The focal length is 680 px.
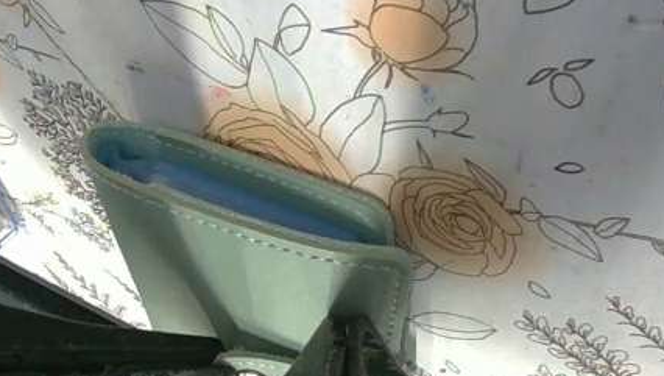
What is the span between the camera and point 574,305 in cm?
12.0

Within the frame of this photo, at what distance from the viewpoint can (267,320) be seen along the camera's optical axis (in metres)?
0.154

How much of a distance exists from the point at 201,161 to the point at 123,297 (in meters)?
0.113

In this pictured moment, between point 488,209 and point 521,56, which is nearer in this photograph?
point 521,56

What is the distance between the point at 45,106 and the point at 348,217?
9.6 cm

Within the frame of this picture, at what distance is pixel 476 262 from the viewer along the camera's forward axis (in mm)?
128

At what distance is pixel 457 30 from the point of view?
99 mm

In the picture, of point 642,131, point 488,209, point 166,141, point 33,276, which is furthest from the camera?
point 33,276

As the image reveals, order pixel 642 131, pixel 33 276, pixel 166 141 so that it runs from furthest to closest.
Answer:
1. pixel 33 276
2. pixel 166 141
3. pixel 642 131

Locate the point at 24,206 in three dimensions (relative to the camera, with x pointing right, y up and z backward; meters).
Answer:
(-0.108, -0.007, -0.240)

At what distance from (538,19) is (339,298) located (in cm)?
7.1

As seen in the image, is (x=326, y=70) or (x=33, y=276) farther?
(x=33, y=276)

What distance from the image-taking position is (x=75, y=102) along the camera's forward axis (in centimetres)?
17.2

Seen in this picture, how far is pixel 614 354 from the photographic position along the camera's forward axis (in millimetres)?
122

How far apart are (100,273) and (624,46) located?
199mm

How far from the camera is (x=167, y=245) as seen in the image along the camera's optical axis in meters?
0.154

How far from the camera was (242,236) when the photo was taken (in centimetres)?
13.8

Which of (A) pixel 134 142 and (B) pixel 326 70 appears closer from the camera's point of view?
(B) pixel 326 70

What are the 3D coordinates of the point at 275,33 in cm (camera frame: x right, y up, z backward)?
(-1.0, 2.7, -12.0)

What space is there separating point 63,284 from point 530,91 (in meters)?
0.226

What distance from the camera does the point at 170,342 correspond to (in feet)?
0.511

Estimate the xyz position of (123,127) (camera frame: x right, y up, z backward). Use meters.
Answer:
(-0.046, 0.013, -0.152)

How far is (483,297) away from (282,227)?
1.72 inches
